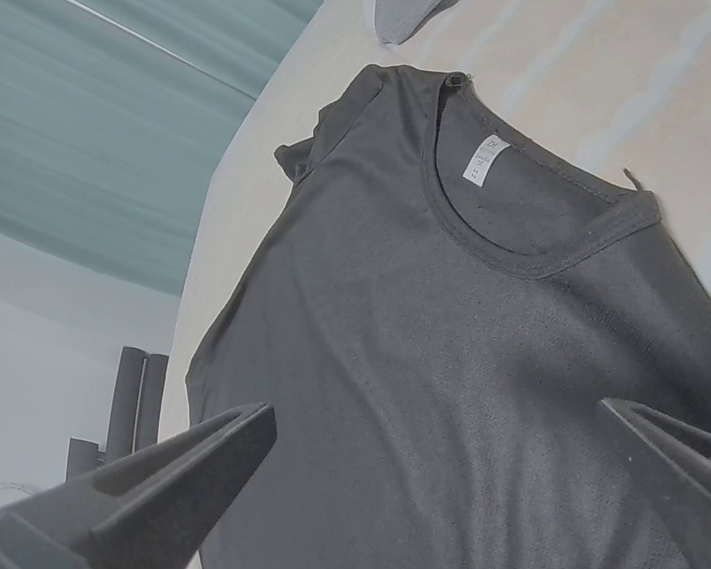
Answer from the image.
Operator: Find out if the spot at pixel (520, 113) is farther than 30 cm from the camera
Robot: No.
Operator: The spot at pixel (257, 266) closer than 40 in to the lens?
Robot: Yes.
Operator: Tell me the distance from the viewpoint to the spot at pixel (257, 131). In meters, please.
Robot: Depth: 0.910 m.
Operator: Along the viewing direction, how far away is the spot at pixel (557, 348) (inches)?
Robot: The depth is 5.1 in.
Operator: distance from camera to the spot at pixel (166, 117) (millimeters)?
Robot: The spot at pixel (166, 117) sits about 1565 mm away.
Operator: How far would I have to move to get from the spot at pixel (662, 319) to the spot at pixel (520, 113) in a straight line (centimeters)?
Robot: It's about 14.3 cm.
